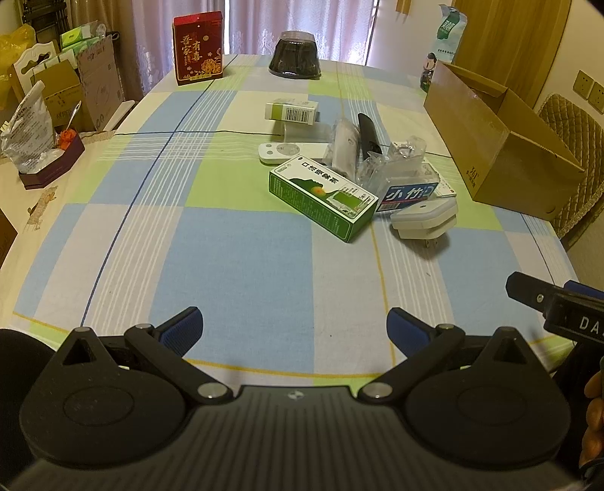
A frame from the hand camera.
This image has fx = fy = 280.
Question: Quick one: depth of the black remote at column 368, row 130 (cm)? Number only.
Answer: 40.9

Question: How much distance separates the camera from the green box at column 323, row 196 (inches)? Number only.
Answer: 11.4

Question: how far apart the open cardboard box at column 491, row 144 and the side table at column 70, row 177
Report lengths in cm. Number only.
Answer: 111.7

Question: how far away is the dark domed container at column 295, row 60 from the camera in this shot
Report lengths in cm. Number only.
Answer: 55.1

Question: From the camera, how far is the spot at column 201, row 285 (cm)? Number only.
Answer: 24.7

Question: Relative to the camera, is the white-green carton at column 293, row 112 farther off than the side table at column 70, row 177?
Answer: no

